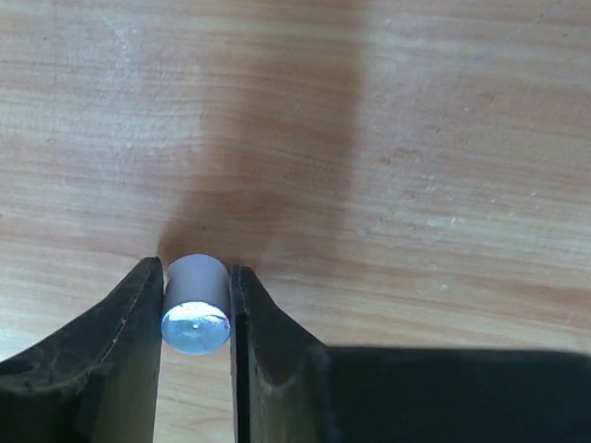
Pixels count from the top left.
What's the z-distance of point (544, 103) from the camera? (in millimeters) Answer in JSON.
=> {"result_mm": 127}
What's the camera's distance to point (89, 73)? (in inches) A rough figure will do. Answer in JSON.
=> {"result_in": 5}
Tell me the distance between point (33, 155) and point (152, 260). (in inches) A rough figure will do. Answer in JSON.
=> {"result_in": 2}
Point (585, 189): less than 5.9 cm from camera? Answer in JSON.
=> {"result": false}
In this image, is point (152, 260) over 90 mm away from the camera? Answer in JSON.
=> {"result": true}
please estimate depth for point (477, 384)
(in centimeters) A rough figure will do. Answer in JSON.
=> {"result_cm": 4}
